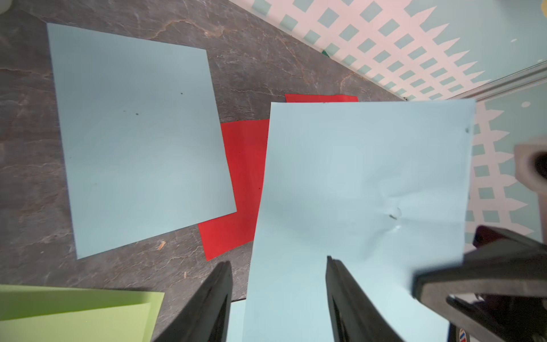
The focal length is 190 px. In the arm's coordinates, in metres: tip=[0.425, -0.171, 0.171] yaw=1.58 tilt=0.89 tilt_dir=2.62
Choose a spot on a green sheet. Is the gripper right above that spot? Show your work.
Green sheet: at (63, 298)
Where the gripper would land: (206, 244)
Gap right in the picture ~ -0.110 m
Gap up in the picture ~ -0.033 m
Picture right, in the arm's axes = (cos(yaw), sin(yaw)) = (cos(1.58), sin(1.58)) = (-0.009, 1.000)
Picture up, in the arm's axes = (-sin(yaw), cos(yaw)) = (-1.000, -0.009)
Move = gap right * picture right + gap up * picture up = -0.110 * (-0.009, 1.000) + (-0.033) * (-1.000, -0.009) = (0.034, -0.110) m
New position = tip + move = (0.425, -0.171) + (0.034, -0.110) = (0.459, -0.281) m
Length of the move = sqrt(0.034**2 + (-0.110)**2) = 0.115 m
Lined up (within 0.02 m)? 0.115 >= 0.02, so no
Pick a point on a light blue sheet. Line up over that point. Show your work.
Light blue sheet: at (357, 160)
Where the gripper would land: (206, 244)
Gap right in the picture ~ 0.064 m
Gap up in the picture ~ 0.063 m
Picture right, in the arm's axes = (cos(yaw), sin(yaw)) = (cos(1.58), sin(1.58)) = (-0.009, 1.000)
Picture up, in the arm's axes = (-sin(yaw), cos(yaw)) = (-1.000, -0.009)
Move = gap right * picture right + gap up * picture up = 0.064 * (-0.009, 1.000) + 0.063 * (-1.000, -0.009) = (-0.064, 0.063) m
New position = tip + move = (0.425, -0.171) + (-0.064, 0.063) = (0.361, -0.108) m
Length of the move = sqrt((-0.064)**2 + 0.063**2) = 0.090 m
Lined up before moving (within 0.02 m)? 0.090 >= 0.02, so no
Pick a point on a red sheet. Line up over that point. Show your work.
Red sheet: at (226, 232)
Where the gripper would land: (206, 244)
Gap right in the picture ~ 0.023 m
Gap up in the picture ~ 0.013 m
Picture right, in the arm's axes = (cos(yaw), sin(yaw)) = (cos(1.58), sin(1.58)) = (-0.009, 1.000)
Picture up, in the arm's axes = (-sin(yaw), cos(yaw)) = (-1.000, -0.009)
Move = gap right * picture right + gap up * picture up = 0.023 * (-0.009, 1.000) + 0.013 * (-1.000, -0.009) = (-0.013, 0.023) m
New position = tip + move = (0.425, -0.171) + (-0.013, 0.023) = (0.412, -0.148) m
Length of the move = sqrt((-0.013)**2 + 0.023**2) = 0.026 m
Lined up before moving (within 0.02 m)? 0.026 >= 0.02, so no
